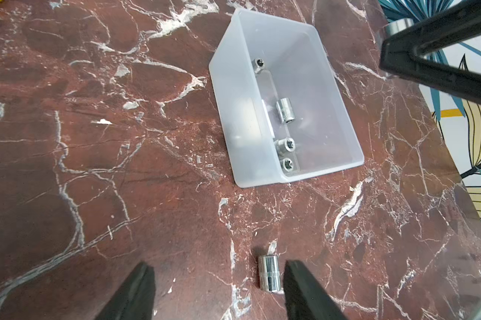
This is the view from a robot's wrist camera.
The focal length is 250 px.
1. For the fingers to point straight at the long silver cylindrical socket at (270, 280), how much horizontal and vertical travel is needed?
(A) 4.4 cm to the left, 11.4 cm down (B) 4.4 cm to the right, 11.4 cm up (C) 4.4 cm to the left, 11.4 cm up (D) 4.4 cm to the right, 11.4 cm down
(D)
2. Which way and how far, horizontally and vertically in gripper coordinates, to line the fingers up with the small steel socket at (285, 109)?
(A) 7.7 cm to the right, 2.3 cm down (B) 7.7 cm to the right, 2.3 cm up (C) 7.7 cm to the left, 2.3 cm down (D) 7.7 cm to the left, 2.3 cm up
(A)
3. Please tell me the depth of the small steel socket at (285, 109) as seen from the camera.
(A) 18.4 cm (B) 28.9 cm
(B)
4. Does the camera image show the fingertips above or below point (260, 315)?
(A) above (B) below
(A)
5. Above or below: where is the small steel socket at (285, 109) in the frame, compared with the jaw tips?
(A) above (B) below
(A)
